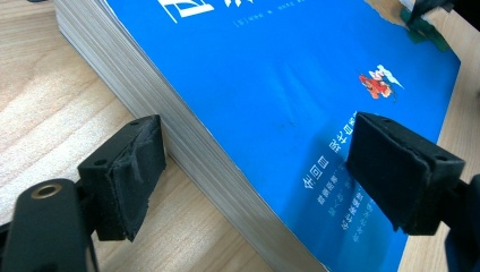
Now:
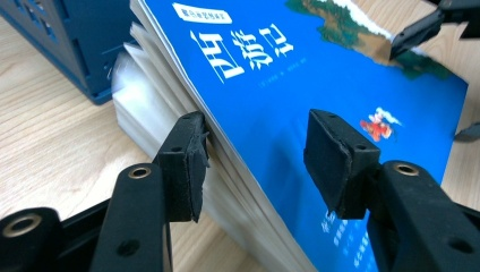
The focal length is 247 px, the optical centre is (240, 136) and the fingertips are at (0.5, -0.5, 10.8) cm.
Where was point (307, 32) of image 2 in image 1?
out of view
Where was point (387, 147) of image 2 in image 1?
[387, 107]
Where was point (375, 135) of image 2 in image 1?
[374, 92]
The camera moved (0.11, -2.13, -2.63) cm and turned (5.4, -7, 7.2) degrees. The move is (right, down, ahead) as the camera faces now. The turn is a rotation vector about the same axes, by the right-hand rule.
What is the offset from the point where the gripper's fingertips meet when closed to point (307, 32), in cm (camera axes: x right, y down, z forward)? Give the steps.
Same point in image 1: out of view, so can't triangulate
Depth by eye ≈ 19.1 cm
Right of the camera = (x - centre x) * depth / focal length = (307 - 240) * 19.1 / 247 = 5.2 cm
Down from the camera = (y - centre y) * depth / focal length = (32 - 136) * 19.1 / 247 = -8.0 cm
From the fingertips = (right, down, depth) - fingertips = (5.2, -8.0, 19.1) - (0.5, -0.5, 10.8) = (4.7, -7.5, 8.3) cm
Would the fingertips close on that exact spot? no
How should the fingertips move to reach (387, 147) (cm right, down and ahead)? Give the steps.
Same point in image 1: (387, 107)
Lens distortion: small
Corrected for the turn = (387, 107) rotated by (-5.4, 7, -7.2) degrees = (425, 107)
Shift in y = 107 - 147 = -40 px
Pixels from centre = 107 - 136 = -29 px
Depth = (focal length * move down - pixels from centre * move ahead) / shift = (247 * (-2.13) - (-29) * (-2.63)) / (-40) = (-526.11 - 76.27) / (-40) = -602.38 / (-40) = 15.1 cm
Right of the camera = (x - centre x) * depth / focal length = (387 - 240) * 15.1 / 247 = 9.0 cm
Down from the camera = (y - centre y) * depth / focal length = (147 - 136) * 15.1 / 247 = 0.7 cm
From the fingertips = (right, down, depth) - fingertips = (9.0, 0.7, 15.1) - (0.5, -0.5, 10.8) = (8.5, 1.2, 4.3) cm
Would the fingertips close on that exact spot? no
